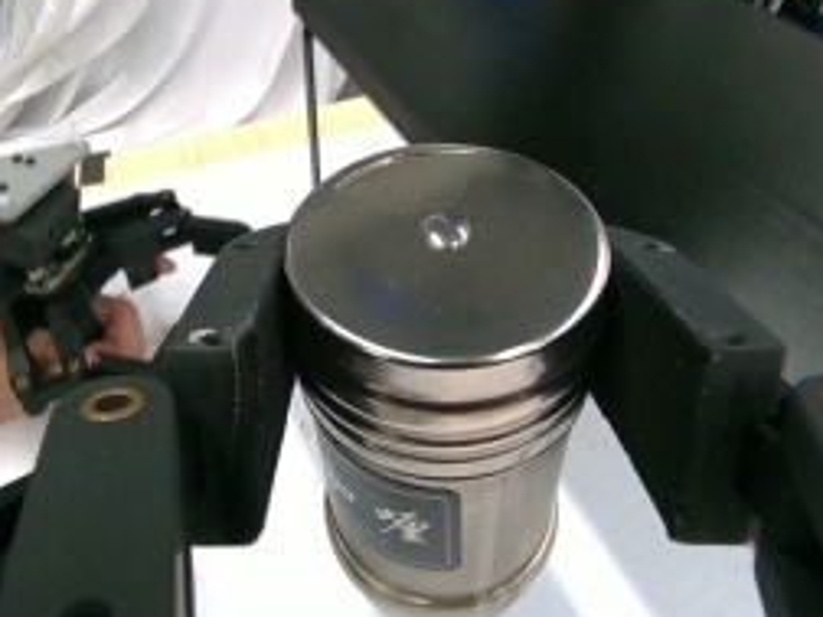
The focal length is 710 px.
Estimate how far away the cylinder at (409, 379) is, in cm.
8.5
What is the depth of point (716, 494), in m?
0.074
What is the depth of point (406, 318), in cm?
7.8
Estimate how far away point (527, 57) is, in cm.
30.6
